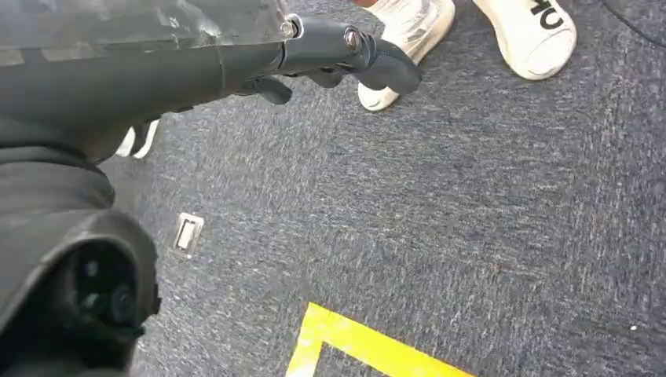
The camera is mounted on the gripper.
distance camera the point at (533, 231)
Roughly 0.586 m from the viewpoint.

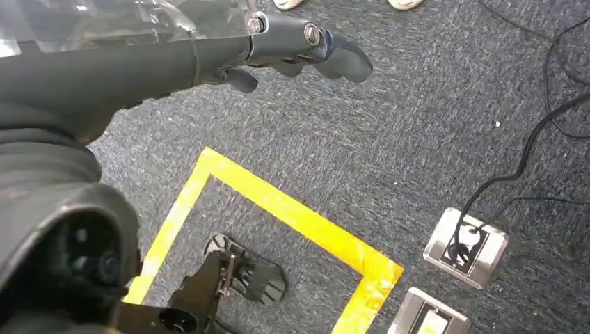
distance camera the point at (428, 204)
Roughly 0.652 m from the viewpoint.

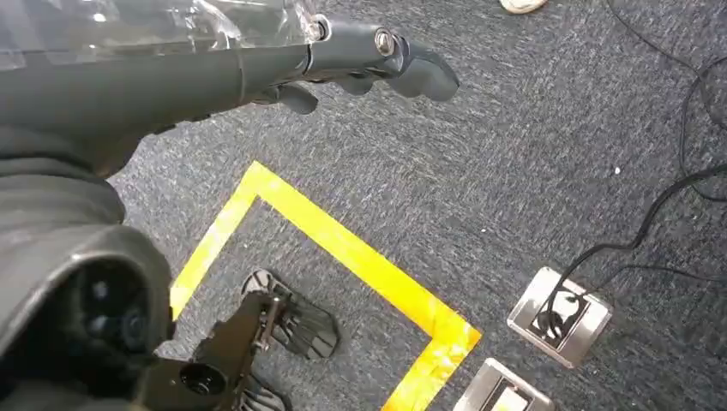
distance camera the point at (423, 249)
Roughly 0.724 m from the viewpoint.

